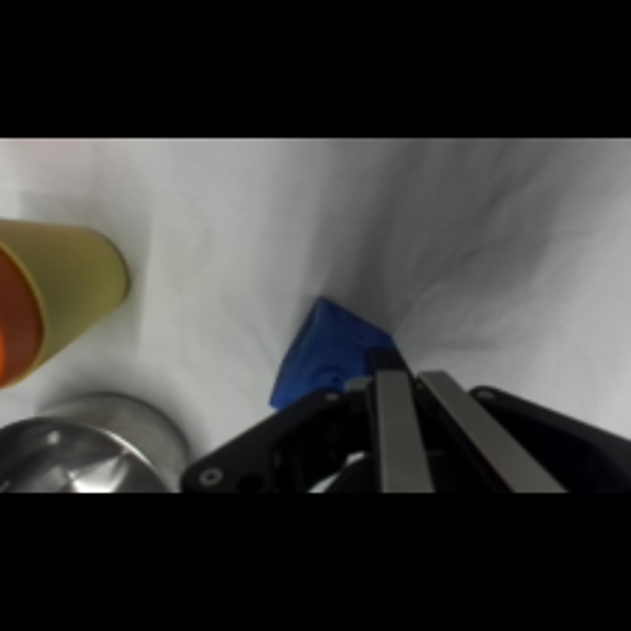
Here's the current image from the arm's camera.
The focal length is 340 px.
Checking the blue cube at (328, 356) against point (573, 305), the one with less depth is the blue cube at (328, 356).
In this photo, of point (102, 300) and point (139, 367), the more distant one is point (139, 367).
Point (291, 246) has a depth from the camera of 20.8 centimeters.
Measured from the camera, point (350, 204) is 20.0 centimeters away.
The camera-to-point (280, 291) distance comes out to 21.7 centimeters.
